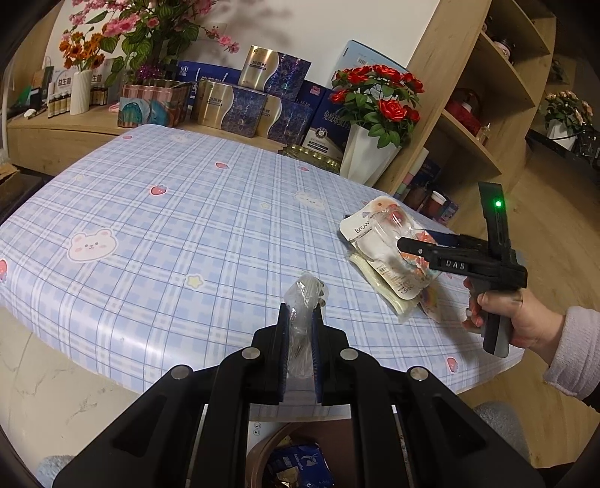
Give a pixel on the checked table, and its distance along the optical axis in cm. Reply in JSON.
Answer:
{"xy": [187, 211], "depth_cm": 28.6}

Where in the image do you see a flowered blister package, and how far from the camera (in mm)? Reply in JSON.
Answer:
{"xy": [379, 240], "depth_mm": 334}

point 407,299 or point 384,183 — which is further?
point 384,183

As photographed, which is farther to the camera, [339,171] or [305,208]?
[339,171]

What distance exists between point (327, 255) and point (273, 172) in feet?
0.821

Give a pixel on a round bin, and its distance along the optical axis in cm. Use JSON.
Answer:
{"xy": [269, 447], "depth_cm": 22.8}

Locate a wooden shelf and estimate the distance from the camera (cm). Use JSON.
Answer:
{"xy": [470, 142], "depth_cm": 59.2}

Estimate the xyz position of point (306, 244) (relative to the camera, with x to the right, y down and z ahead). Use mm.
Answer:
(12, -7, 332)

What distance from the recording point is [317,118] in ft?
2.532

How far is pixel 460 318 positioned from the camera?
350 mm

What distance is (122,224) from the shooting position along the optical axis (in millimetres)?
220

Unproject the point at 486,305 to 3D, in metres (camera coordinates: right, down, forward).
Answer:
(0.219, 0.065, 0.197)

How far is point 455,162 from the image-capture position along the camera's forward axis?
87.0cm

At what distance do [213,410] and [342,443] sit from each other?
486 millimetres

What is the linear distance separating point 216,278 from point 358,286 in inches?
7.32

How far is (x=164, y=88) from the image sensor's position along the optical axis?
1.478 feet

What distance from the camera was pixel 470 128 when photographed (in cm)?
66.2

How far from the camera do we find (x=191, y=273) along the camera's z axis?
0.719ft

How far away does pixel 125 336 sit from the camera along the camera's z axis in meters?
0.142

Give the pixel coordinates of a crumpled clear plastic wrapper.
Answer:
[303,296]

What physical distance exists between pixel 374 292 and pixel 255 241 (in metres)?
0.177
